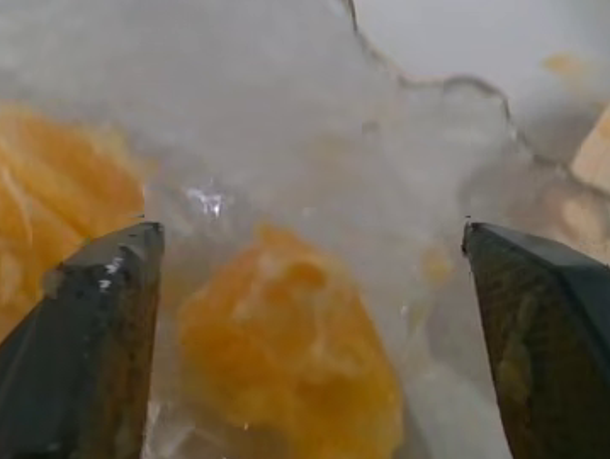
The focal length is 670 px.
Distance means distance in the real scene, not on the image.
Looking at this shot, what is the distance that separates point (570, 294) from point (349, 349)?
0.174ft

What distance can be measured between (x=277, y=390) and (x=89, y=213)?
0.150 feet

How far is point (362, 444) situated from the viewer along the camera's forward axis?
0.12 m

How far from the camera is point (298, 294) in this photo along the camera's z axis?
123mm

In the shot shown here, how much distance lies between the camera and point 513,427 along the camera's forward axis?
8.9 cm

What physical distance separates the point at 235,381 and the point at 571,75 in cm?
18.2

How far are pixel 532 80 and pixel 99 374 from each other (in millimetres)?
204

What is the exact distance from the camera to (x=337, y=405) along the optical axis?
0.12 meters

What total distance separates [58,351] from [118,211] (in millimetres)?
59

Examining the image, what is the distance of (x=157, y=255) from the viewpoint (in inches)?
4.09

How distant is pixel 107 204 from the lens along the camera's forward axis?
0.397ft

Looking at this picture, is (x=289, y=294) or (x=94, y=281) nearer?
(x=94, y=281)

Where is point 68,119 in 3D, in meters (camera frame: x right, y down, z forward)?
(-0.047, -0.022, 0.127)

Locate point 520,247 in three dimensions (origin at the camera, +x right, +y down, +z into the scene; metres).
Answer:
(0.028, 0.002, 0.090)

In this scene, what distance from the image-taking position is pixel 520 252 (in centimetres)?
8.9

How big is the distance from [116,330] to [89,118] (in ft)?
0.23

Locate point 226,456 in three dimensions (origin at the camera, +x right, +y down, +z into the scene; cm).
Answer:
(-1.4, 4.0, 11.9)

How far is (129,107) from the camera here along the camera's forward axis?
0.14 meters

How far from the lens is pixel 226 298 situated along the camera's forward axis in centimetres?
12.1
